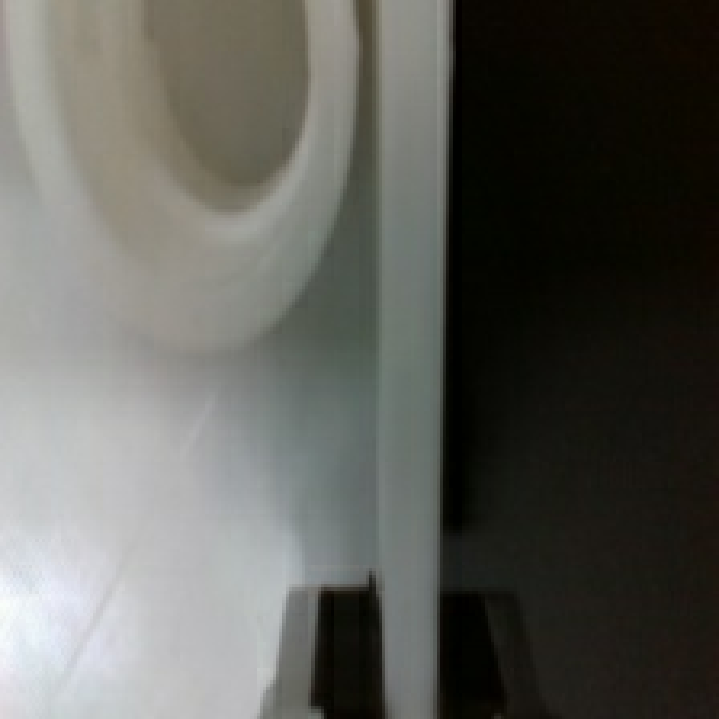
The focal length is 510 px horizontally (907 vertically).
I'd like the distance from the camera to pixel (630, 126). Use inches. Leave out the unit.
4.0
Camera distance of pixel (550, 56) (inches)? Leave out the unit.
3.9
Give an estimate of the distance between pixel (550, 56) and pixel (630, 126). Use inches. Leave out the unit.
0.7
